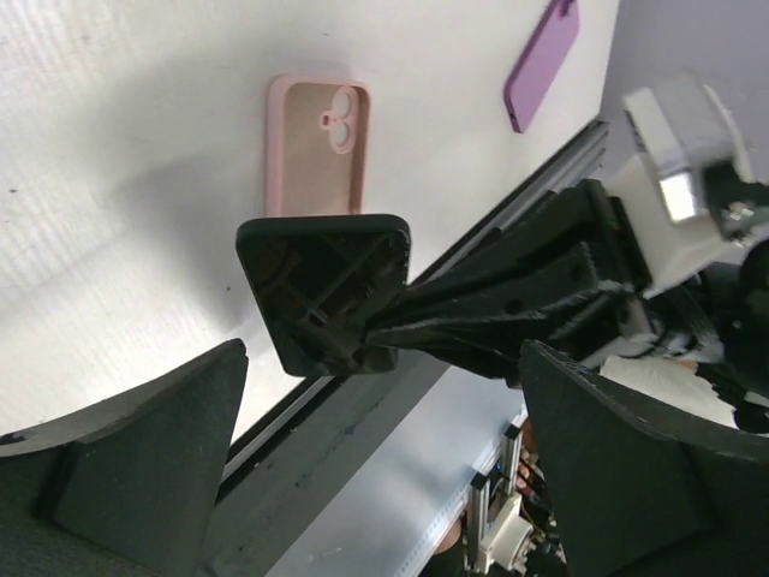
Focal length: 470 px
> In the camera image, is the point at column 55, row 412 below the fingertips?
Yep.
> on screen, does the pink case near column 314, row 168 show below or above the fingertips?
The pink case near column 314, row 168 appears above the fingertips in the camera image.
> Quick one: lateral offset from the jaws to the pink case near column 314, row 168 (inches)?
It comes to 1.7 in to the left.
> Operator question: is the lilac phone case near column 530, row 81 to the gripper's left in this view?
nope
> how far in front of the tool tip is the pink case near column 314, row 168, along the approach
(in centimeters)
Close to 16.6 cm.
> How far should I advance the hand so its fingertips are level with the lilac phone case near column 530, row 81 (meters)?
About 0.381 m along the axis.
